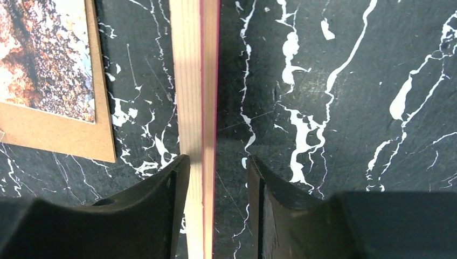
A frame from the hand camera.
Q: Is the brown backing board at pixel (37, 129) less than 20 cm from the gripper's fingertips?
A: Yes.
